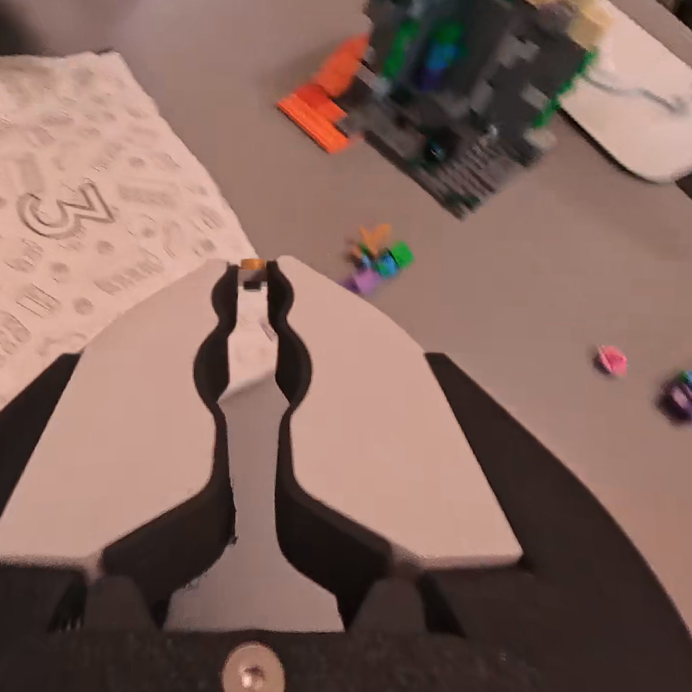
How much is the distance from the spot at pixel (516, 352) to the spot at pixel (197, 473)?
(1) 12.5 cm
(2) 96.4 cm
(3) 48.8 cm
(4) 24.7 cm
(4) 24.7 cm
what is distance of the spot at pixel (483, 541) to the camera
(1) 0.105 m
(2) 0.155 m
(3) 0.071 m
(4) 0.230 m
(3) 0.071 m
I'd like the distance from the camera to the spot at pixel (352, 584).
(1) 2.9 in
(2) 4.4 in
(1) 2.9 in
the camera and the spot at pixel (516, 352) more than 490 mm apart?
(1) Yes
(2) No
(2) No
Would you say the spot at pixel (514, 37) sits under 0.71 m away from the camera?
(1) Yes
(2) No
(1) Yes
